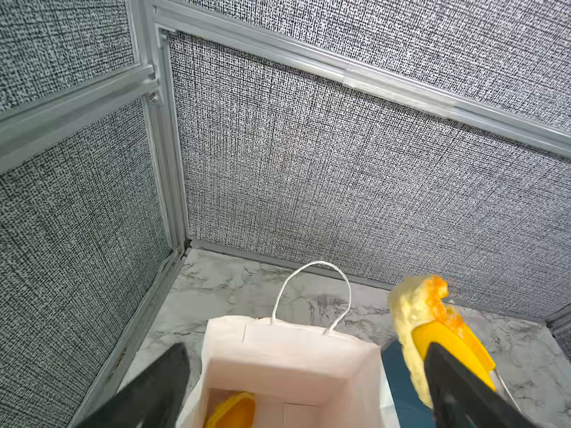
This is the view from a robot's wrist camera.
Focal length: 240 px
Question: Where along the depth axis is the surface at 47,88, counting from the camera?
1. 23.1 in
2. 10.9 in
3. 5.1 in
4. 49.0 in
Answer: 2. 10.9 in

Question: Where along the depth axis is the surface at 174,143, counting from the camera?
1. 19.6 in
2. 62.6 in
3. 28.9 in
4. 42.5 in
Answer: 1. 19.6 in

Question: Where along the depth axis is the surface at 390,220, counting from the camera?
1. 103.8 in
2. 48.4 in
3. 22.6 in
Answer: 3. 22.6 in

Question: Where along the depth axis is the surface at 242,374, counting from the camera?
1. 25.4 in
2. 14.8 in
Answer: 2. 14.8 in

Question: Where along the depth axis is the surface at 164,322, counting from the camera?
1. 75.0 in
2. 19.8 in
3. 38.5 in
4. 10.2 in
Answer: 2. 19.8 in

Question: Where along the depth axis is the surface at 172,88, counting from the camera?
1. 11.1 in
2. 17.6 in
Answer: 2. 17.6 in

